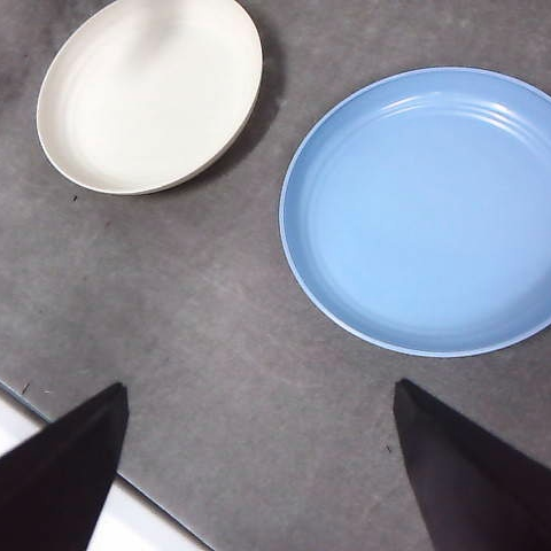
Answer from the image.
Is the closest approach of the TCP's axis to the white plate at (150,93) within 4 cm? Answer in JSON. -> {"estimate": false}
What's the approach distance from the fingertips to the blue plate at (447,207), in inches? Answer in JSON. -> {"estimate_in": 9.3}
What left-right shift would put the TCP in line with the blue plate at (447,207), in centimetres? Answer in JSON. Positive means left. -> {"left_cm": -12.4}
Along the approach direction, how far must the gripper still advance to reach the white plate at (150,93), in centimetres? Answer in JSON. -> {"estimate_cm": 36.7}
